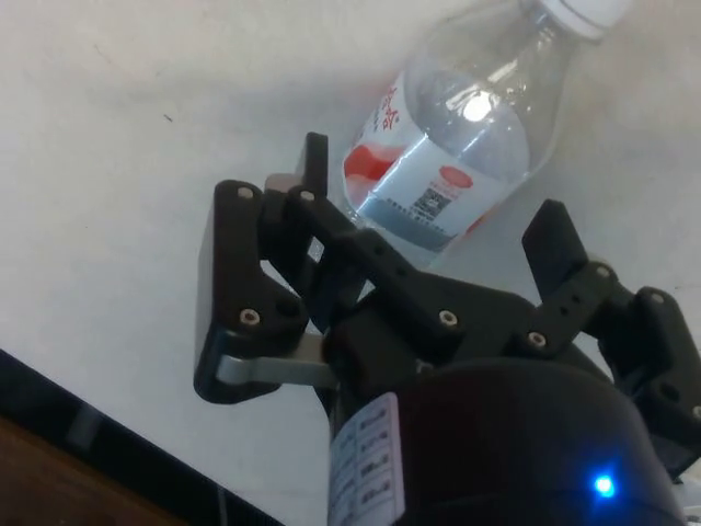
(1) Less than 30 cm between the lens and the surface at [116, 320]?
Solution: no
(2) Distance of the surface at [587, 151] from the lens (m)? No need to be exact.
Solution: 0.31
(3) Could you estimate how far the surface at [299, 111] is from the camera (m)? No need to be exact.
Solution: 0.32
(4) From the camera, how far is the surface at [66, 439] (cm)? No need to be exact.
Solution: 74
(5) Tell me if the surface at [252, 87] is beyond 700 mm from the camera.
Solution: no
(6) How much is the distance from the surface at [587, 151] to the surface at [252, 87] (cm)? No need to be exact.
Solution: 16
